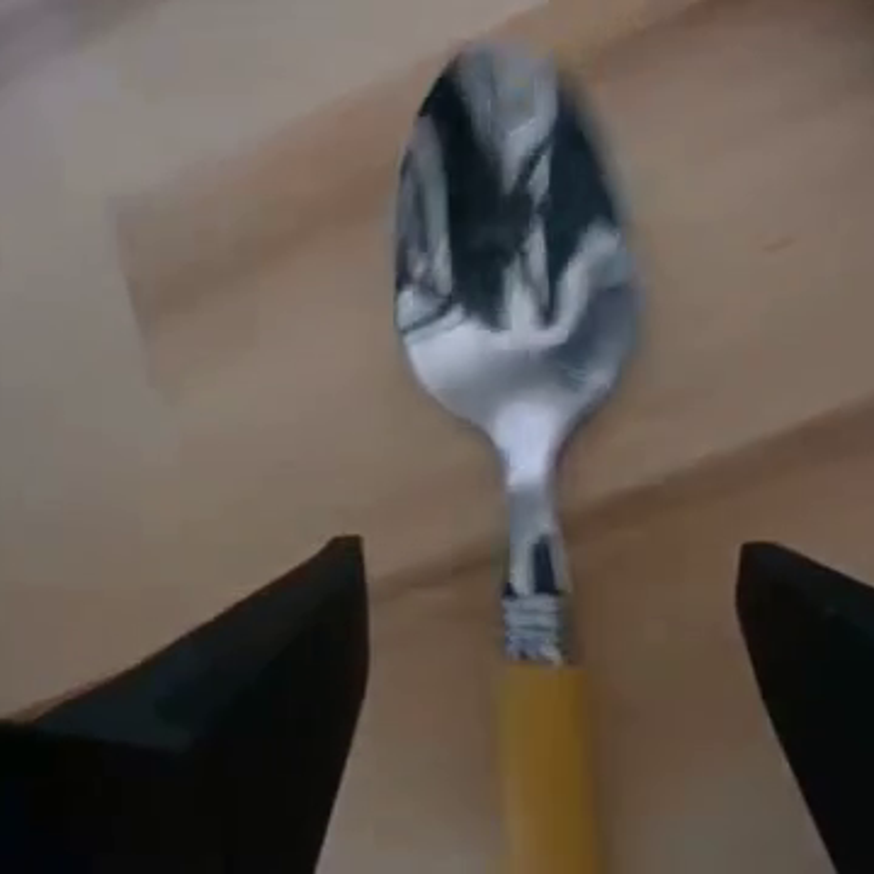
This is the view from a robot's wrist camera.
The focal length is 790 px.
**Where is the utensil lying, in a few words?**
On the wooden surface.

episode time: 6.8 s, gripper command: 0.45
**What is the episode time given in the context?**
The episode time is 6.8 s.

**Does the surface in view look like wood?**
Yes, it does.

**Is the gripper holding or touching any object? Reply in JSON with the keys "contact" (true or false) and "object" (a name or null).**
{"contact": false, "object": null}

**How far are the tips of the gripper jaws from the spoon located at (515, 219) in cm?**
6.3 cm

